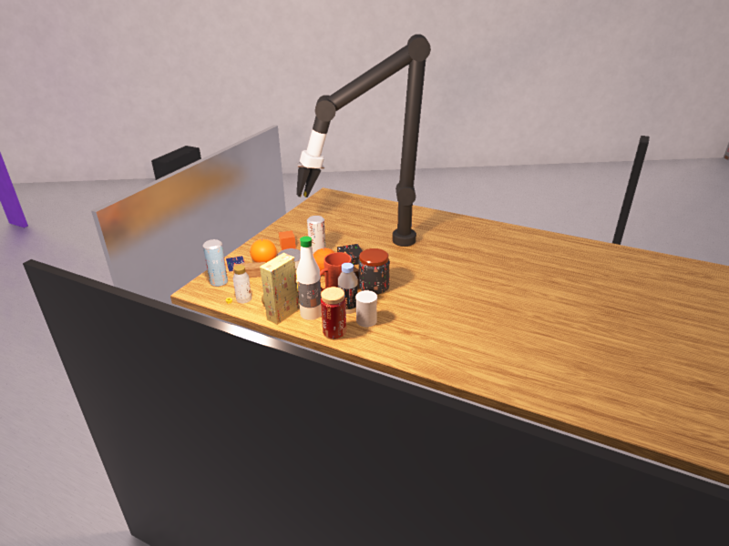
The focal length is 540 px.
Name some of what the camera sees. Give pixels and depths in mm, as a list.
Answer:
- bottle (241,285): 1484 mm
- jar (374,270): 1497 mm
- can (215,262): 1542 mm

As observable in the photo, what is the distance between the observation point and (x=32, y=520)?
5.569 ft

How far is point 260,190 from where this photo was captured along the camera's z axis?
217.5cm

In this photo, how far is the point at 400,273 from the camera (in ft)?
5.394

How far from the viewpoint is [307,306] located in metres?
1.423

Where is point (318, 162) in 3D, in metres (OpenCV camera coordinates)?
(-0.141, -0.338, 1.645)

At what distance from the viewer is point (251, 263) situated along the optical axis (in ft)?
5.385

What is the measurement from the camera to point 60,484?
181.0 cm

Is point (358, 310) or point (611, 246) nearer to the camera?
point (358, 310)

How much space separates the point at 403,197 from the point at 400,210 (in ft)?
0.190

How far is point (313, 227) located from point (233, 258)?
0.937 feet

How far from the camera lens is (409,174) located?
65.57 inches

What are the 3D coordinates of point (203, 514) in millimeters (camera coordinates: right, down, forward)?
(-401, 604, 1344)

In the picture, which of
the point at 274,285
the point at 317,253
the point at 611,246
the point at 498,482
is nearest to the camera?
the point at 498,482

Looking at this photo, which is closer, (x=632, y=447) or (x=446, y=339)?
(x=632, y=447)

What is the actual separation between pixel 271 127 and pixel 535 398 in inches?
58.77

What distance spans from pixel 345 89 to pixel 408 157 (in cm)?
27.5

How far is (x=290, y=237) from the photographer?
175.3cm
